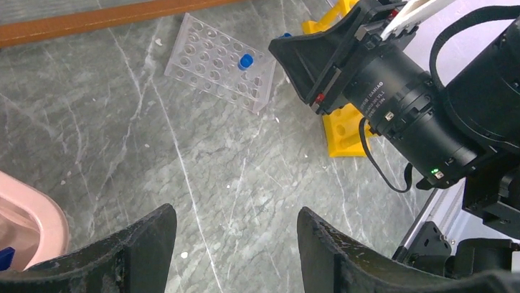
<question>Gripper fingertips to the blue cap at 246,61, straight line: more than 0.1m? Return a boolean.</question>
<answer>true</answer>
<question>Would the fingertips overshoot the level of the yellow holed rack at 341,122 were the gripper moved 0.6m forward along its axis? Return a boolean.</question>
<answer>true</answer>
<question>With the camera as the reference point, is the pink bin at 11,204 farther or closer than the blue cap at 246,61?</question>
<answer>closer</answer>
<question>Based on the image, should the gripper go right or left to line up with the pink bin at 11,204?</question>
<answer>left</answer>
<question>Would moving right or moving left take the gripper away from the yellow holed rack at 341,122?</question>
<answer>left</answer>
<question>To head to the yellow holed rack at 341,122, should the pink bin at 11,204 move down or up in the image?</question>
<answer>up</answer>
